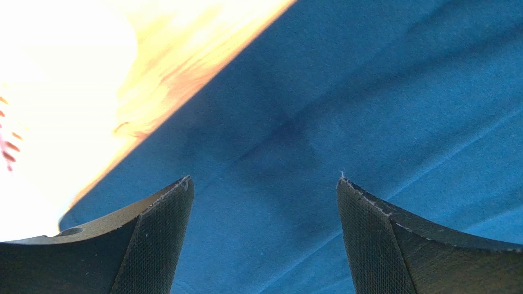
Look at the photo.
(1) Relative to where the hand is now, is the navy cloth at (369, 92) left or right?
Solution: right
(2) if the hand moves 20 millimeters straight ahead, does it still fall short of the navy cloth
Solution: yes
